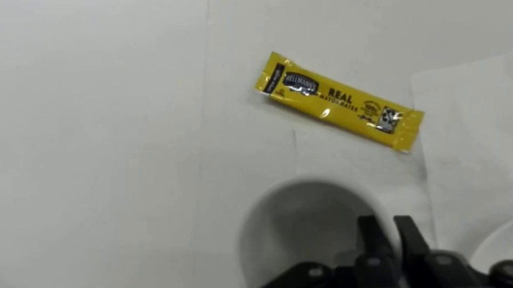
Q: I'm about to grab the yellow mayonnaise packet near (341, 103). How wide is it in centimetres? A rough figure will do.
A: 3
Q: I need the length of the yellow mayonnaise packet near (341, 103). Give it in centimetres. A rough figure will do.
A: 11
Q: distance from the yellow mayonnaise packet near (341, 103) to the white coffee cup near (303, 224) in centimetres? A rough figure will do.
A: 10
